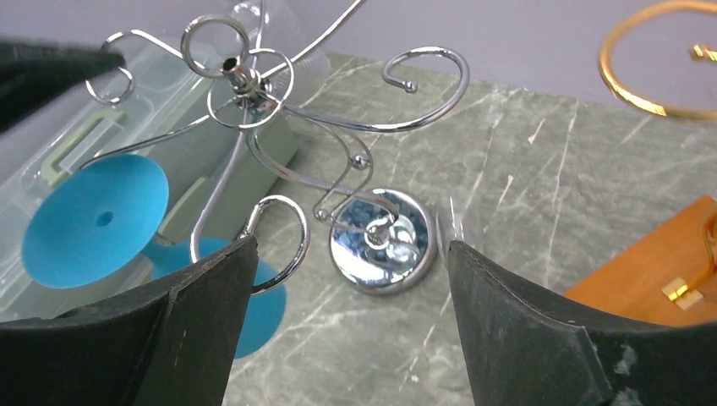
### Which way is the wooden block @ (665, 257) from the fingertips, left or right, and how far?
My estimate is 31.8 cm right.

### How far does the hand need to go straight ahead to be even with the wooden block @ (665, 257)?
Roughly 11.8 cm ahead of the tips.

